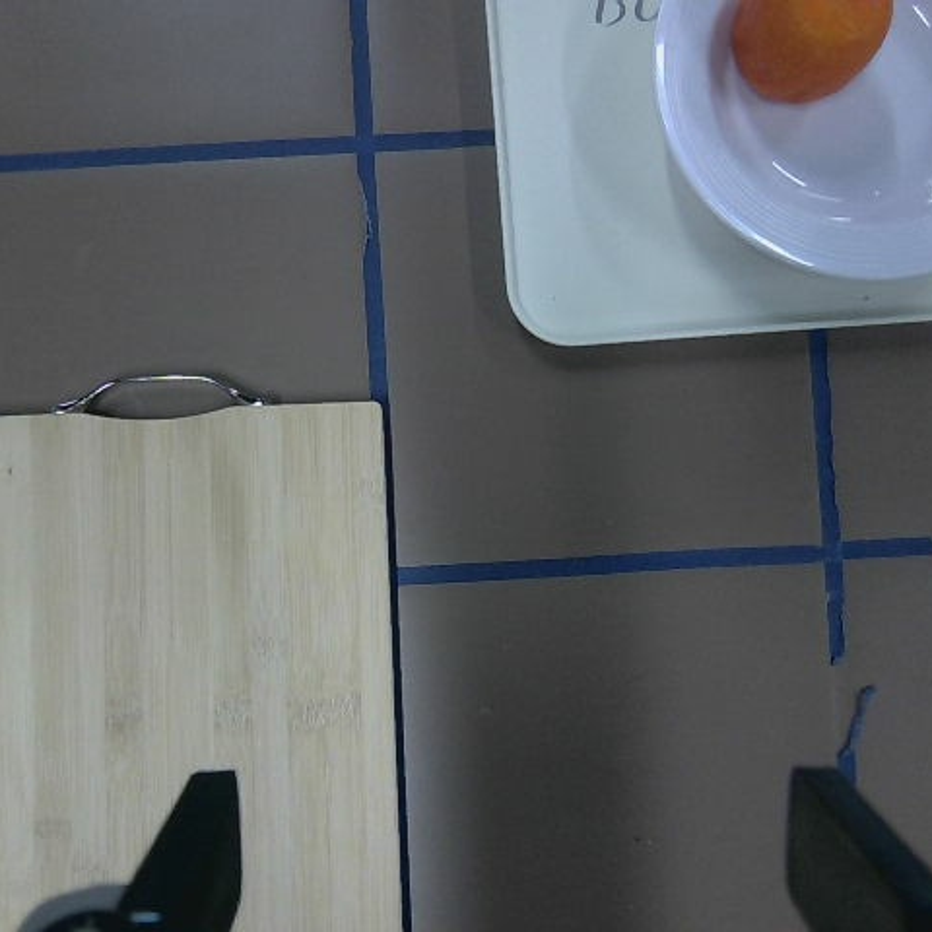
can see the orange: true
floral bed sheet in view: false
